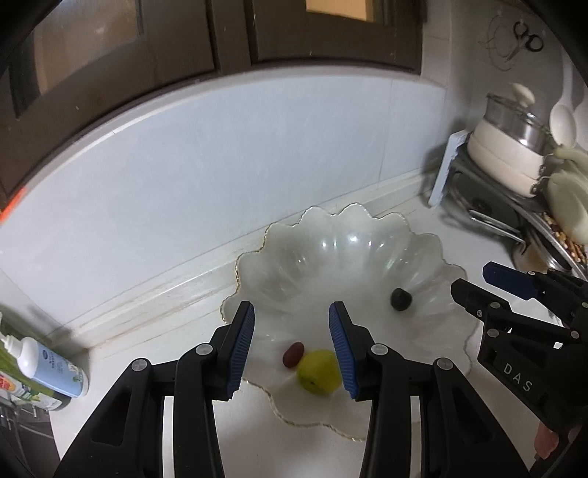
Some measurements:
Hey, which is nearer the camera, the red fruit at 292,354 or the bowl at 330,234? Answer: The red fruit, it seems.
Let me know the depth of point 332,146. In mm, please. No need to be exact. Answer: The depth is 266 millimeters.
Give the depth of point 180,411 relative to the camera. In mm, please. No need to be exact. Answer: 45 millimeters.
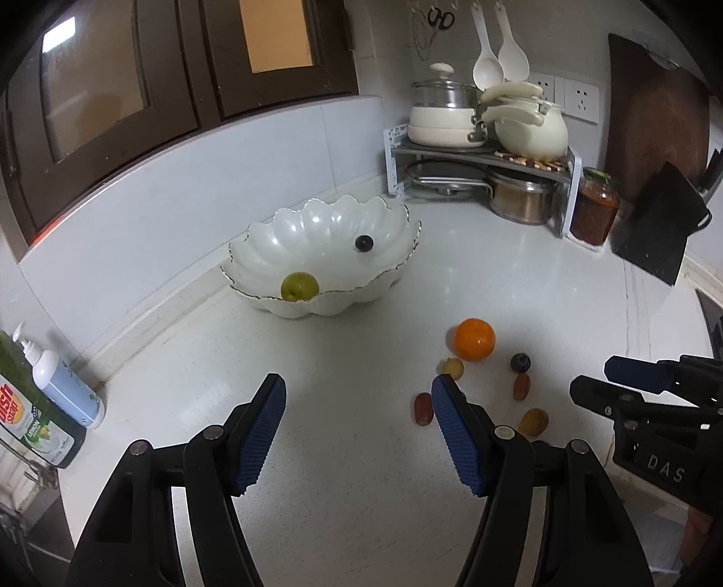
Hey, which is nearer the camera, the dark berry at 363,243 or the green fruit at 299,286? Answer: The green fruit, it seems.
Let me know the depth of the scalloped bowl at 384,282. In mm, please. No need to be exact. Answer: The depth is 304 millimeters.
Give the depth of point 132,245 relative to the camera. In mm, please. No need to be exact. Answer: 301 millimeters.
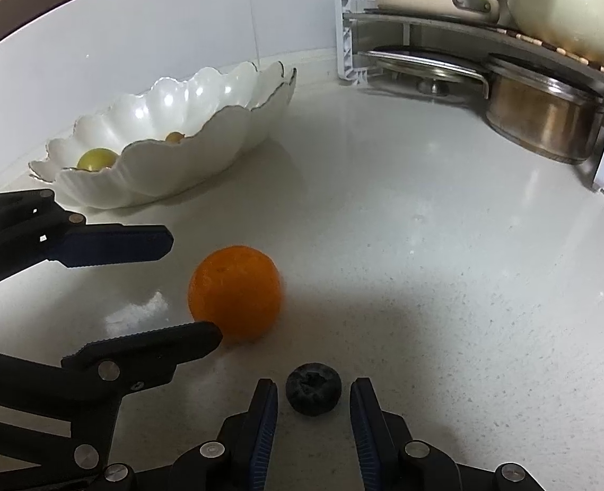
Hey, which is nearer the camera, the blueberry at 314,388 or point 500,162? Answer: The blueberry at 314,388, it seems.
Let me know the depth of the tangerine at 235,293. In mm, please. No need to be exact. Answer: The depth is 136 millimeters.
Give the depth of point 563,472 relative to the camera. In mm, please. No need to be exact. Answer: 80 millimeters.
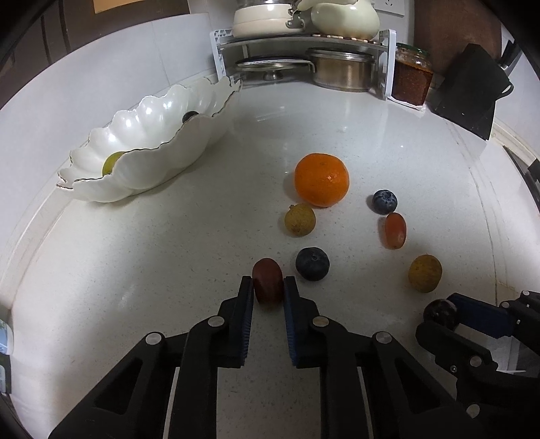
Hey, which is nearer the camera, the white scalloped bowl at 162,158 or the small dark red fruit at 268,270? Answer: The small dark red fruit, it seems.
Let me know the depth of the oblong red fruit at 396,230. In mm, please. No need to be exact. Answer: The depth is 131 millimeters.
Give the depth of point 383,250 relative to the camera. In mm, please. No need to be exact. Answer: 137 millimeters.
